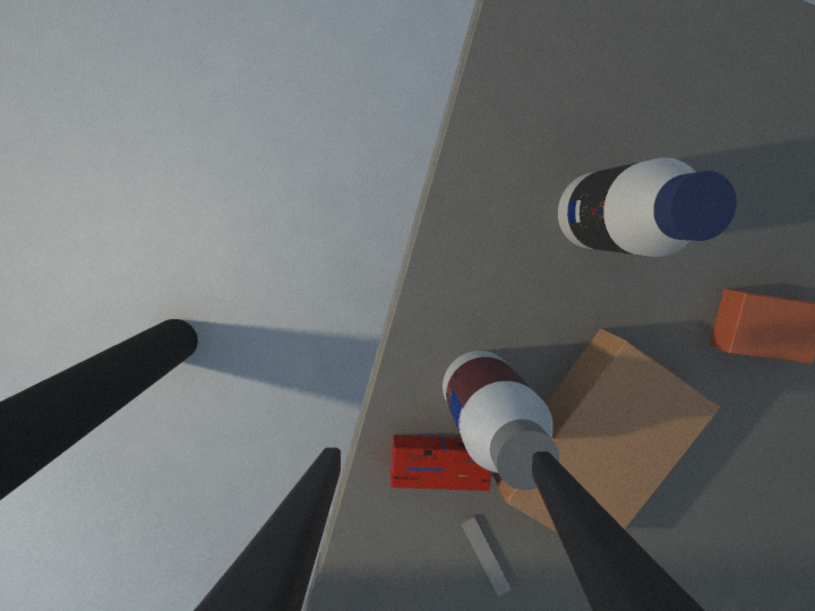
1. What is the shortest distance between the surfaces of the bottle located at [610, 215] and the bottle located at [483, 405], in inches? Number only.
3.5
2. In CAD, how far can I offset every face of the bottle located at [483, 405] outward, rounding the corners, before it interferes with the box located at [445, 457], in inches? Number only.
0.6
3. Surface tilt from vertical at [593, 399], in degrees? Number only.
90
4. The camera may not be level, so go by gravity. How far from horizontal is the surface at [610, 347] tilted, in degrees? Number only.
90
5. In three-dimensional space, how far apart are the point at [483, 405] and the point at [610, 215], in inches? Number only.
4.6
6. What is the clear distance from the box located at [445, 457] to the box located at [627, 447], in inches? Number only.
0.3
